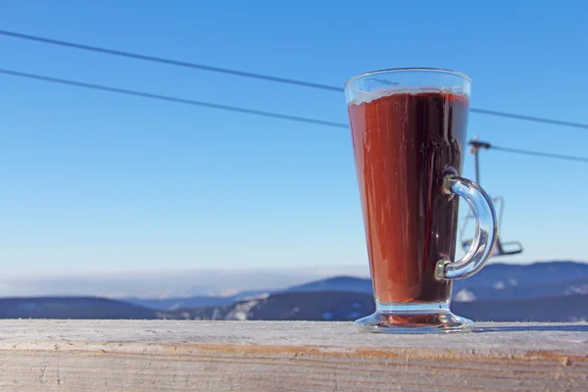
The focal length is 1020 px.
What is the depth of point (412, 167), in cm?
58.6
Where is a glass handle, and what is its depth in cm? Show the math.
Position in the image: (481, 229)
Endpoints: (466, 276), (474, 182)
Span in pixels = sqrt((474 - 466)**2 + (276 - 182)**2) = 94 px
Real span ~ 5.3 cm
Distance = focal length * real span / span in pixels = 1020 * 5.3 / 94 = 57.5 cm
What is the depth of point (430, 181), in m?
0.59
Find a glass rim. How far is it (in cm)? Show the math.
Position in the image: (409, 70)
Endpoints: (345, 82), (470, 77)
Span in pixels = sqrt((470 - 345)**2 + (82 - 77)**2) = 125 px
Real span ~ 7.3 cm
Distance = focal length * real span / span in pixels = 1020 * 7.3 / 125 = 59.6 cm
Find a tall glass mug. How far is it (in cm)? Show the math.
Position in the image: (416, 194)
Endpoints: (408, 69), (425, 331)
Span in pixels = sqrt((425 - 408)**2 + (331 - 69)**2) = 263 px
Real span ~ 15.2 cm
Distance = focal length * real span / span in pixels = 1020 * 15.2 / 263 = 59.0 cm
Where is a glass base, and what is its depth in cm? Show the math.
Position in the image: (414, 319)
Endpoints: (356, 320), (472, 321)
Span in pixels = sqrt((472 - 356)**2 + (321 - 320)**2) = 116 px
Real span ~ 6.6 cm
Distance = focal length * real span / span in pixels = 1020 * 6.6 / 116 = 58.0 cm
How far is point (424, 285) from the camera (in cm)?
58.3
